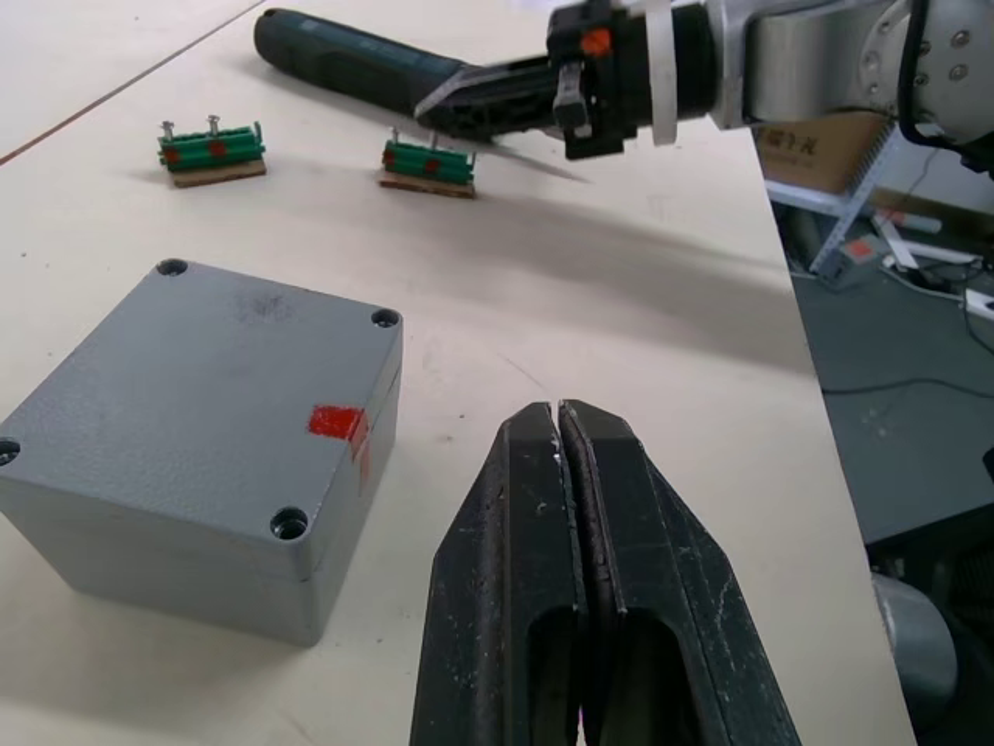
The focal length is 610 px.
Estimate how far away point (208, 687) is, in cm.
14.9
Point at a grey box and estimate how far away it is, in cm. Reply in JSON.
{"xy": [191, 467], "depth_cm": 12.9}
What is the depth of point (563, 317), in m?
0.27
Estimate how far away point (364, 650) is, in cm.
16.1
